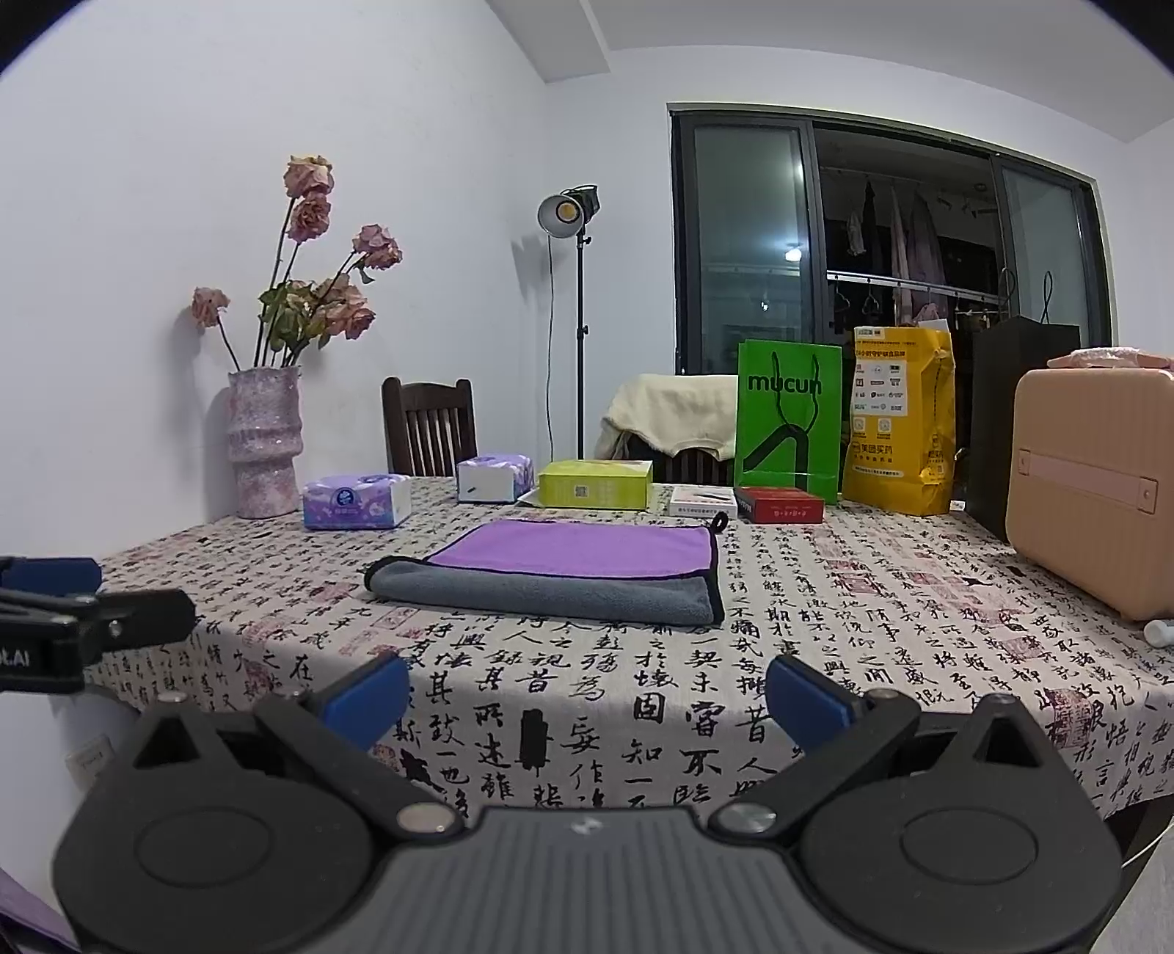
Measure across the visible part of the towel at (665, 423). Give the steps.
Physical span ≈ 25.7 cm
Edge pixels: (665, 453), (666, 375)
Span in the image = sqrt((666 - 665)^2 + (453 - 375)^2) = 78 px
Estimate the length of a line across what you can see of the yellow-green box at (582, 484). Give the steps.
Physical span ≈ 16.8 cm
Edge pixels: (538, 484), (651, 485)
Span in the image = sqrt((651 - 538)^2 + (485 - 484)^2) = 113 px
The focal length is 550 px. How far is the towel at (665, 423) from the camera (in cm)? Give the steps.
Distance from the camera = focal length * physical span / span in the image = 550 * 25.7 / 78 = 181.2 cm
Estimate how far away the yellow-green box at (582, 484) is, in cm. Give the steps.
Distance from the camera = focal length * physical span / span in the image = 550 * 16.8 / 113 = 81.8 cm
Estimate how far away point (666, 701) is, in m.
0.292
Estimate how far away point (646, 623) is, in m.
0.400
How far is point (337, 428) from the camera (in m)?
1.080
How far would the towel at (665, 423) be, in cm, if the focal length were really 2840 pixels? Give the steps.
Distance from the camera = focal length * physical span / span in the image = 2840 * 25.7 / 78 = 935.7 cm
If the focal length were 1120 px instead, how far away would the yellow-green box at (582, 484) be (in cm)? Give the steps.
Distance from the camera = focal length * physical span / span in the image = 1120 * 16.8 / 113 = 166.5 cm
